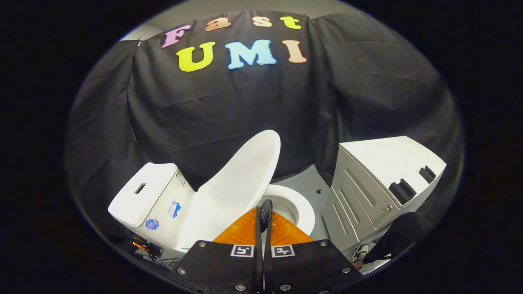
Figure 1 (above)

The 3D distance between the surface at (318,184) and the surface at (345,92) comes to 34.5 in.
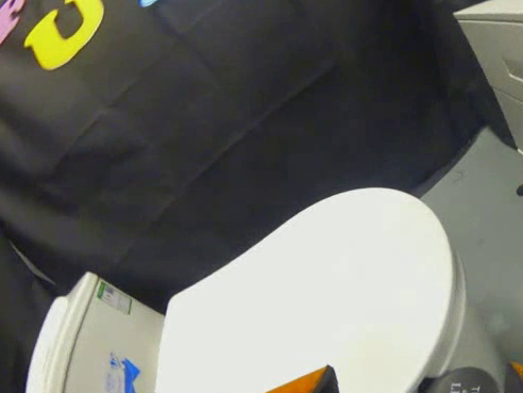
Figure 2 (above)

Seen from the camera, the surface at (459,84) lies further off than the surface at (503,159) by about 9.4 in.
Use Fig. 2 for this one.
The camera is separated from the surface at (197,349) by 15.1 in.
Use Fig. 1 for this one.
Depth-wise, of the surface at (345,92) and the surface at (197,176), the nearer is the surface at (345,92).
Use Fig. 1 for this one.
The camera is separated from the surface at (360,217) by 11.2 in.
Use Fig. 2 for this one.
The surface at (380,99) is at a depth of 38.4 in.
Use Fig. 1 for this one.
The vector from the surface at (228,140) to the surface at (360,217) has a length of 39.4 in.
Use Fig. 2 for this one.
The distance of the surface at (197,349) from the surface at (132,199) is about 32.5 in.
